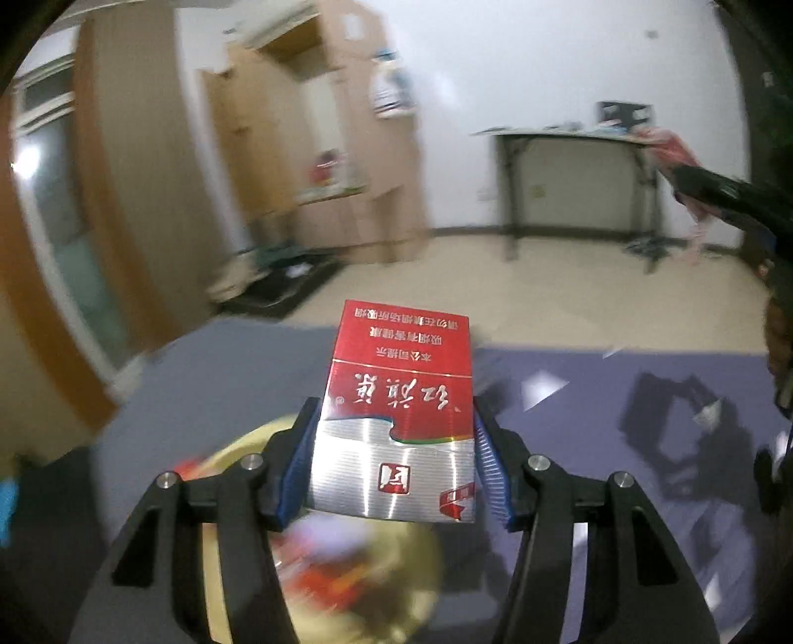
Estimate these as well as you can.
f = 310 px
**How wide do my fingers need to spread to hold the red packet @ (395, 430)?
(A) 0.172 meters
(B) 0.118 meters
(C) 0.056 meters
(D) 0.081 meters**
(C) 0.056 meters

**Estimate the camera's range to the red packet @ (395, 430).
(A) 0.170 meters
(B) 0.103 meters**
(B) 0.103 meters

